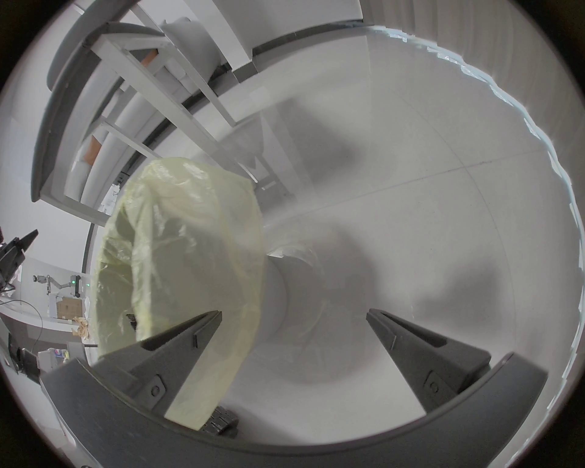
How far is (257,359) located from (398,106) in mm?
698

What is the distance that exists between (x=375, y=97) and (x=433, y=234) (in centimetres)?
42.6

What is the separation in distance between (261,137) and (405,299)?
0.54m

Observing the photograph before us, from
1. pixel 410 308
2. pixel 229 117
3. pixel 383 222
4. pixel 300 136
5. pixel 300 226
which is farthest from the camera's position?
pixel 229 117

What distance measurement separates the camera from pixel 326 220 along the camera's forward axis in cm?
29.1

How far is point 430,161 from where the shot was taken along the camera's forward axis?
9.70 inches

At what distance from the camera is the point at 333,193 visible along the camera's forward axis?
0.989 feet

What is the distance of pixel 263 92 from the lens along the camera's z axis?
56.0cm

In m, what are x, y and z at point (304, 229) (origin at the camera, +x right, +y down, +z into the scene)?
(0.024, -0.008, 0.301)

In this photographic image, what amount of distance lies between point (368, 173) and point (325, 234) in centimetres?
15.5

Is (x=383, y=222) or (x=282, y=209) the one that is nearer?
(x=383, y=222)

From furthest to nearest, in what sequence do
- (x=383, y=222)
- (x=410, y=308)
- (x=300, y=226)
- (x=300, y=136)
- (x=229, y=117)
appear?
(x=229, y=117) > (x=300, y=136) > (x=300, y=226) > (x=383, y=222) > (x=410, y=308)

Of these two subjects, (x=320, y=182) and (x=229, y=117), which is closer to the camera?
(x=320, y=182)

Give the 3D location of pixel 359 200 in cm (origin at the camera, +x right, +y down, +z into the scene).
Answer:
(12.6, -6.4, 27.9)

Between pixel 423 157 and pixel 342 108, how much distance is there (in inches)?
10.32

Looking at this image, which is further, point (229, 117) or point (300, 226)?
point (229, 117)

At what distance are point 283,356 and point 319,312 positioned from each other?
4.31 inches

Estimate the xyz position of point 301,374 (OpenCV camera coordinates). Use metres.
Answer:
(0.017, 0.248, 0.222)

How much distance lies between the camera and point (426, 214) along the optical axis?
0.748 feet

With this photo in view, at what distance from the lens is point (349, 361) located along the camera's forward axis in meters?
0.21

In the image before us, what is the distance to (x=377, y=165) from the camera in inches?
11.25

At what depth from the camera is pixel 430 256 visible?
0.21 m

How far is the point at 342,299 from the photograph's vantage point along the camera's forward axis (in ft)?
0.80
